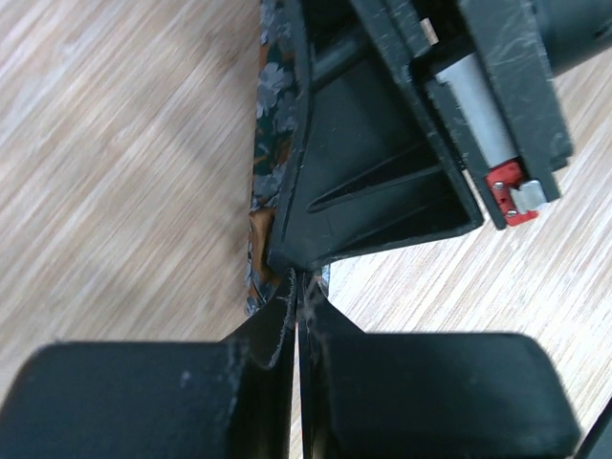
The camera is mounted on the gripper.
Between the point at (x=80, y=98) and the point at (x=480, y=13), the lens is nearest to the point at (x=480, y=13).
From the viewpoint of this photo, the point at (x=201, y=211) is 16 cm away.
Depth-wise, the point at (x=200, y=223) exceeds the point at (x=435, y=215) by 4 cm.
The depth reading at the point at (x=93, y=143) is 15 cm.
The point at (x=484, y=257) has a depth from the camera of 19 cm.
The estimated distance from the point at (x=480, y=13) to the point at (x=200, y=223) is 13 cm.
